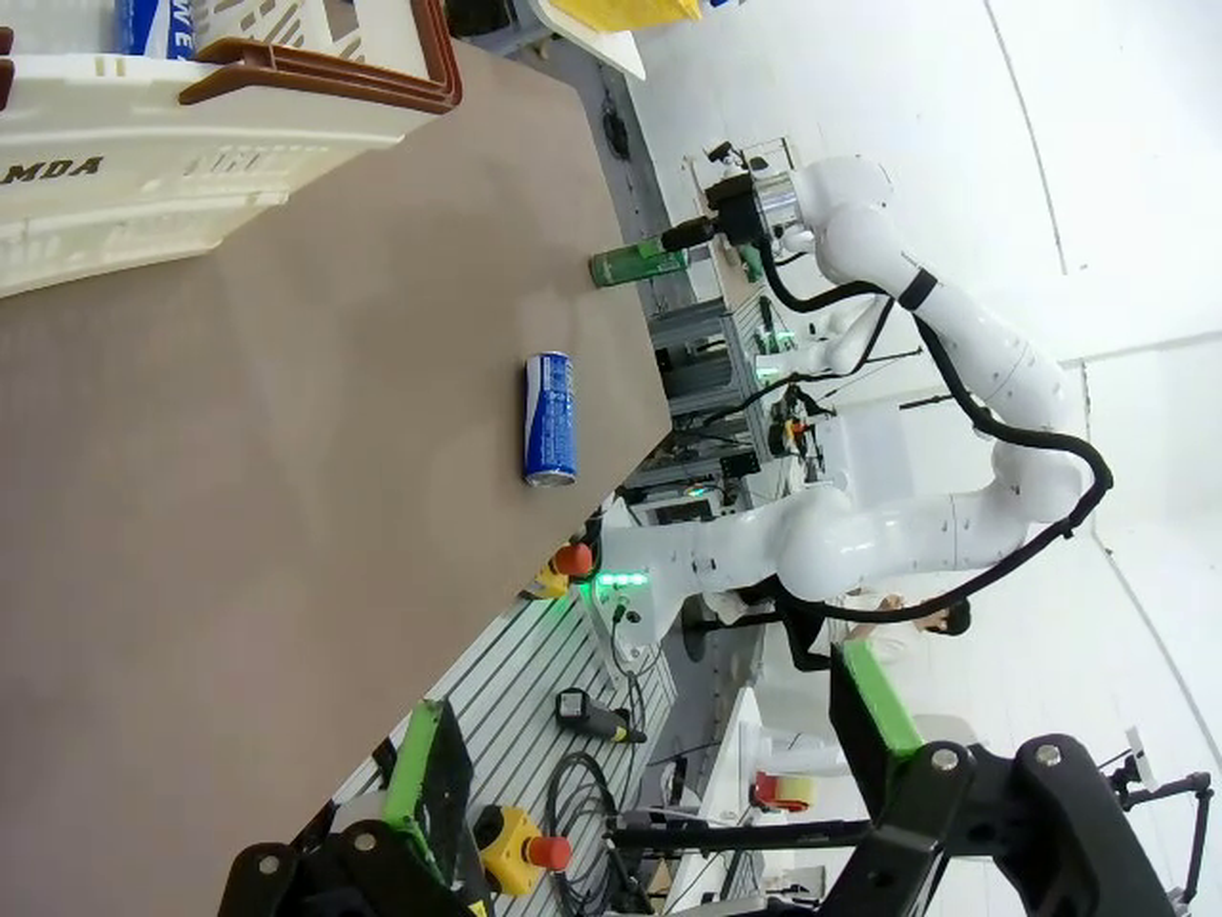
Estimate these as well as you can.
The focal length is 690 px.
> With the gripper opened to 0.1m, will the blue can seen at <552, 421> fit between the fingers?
Yes.
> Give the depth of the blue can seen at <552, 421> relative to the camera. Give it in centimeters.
68.7cm.
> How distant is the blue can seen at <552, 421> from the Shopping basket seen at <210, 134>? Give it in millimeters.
495mm.
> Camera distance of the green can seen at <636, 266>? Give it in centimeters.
93.2cm.
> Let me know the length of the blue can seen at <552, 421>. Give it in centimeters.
13.7cm.
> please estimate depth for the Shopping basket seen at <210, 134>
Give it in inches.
8.2in.
